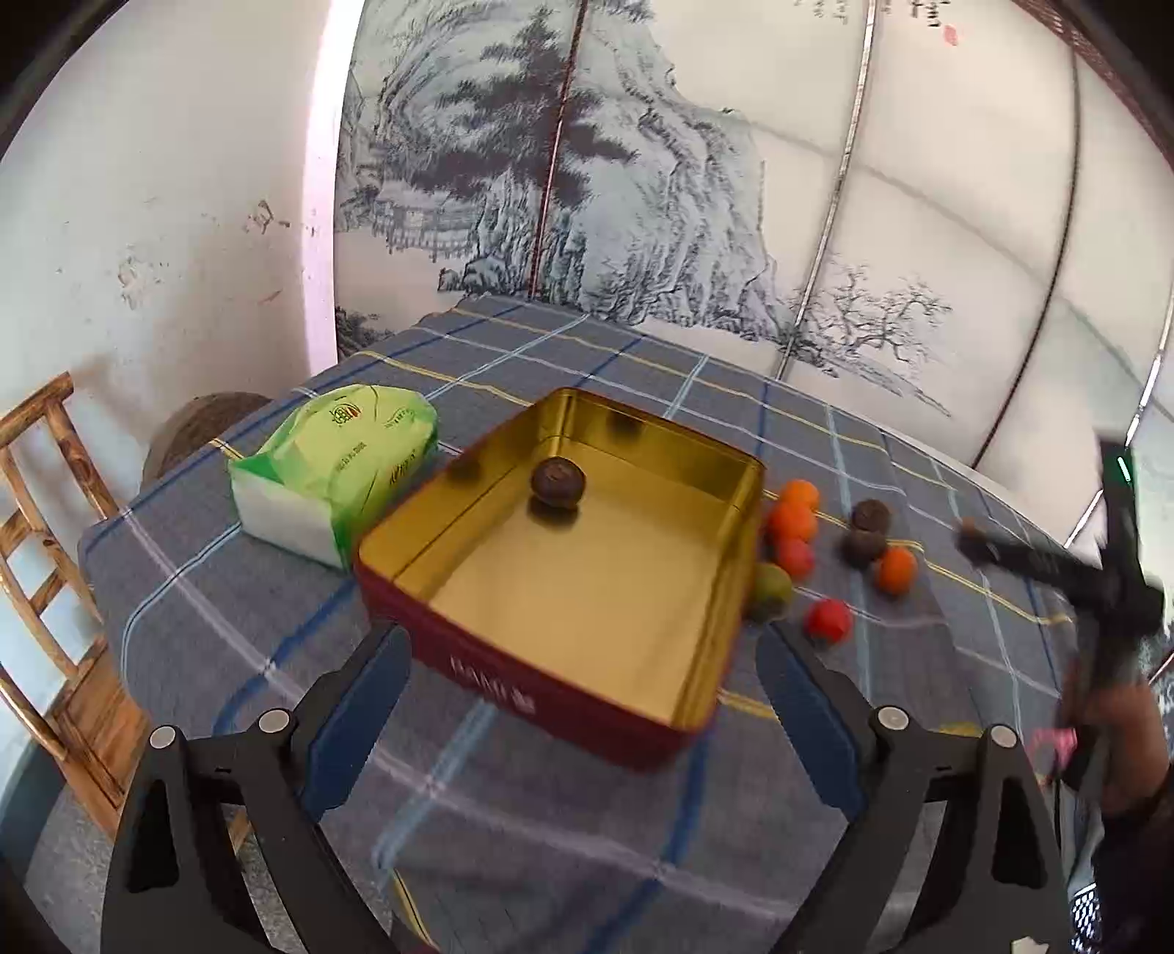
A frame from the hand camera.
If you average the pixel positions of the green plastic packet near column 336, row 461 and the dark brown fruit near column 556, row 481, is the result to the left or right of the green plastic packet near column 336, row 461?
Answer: Right.
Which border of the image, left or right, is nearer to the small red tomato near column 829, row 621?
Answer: Right.
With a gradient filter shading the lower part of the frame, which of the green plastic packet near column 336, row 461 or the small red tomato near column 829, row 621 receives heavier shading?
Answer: The small red tomato.
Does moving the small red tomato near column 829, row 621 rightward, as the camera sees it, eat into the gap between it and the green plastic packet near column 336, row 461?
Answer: No.
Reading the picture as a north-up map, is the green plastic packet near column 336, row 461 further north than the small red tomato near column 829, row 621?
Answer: Yes.
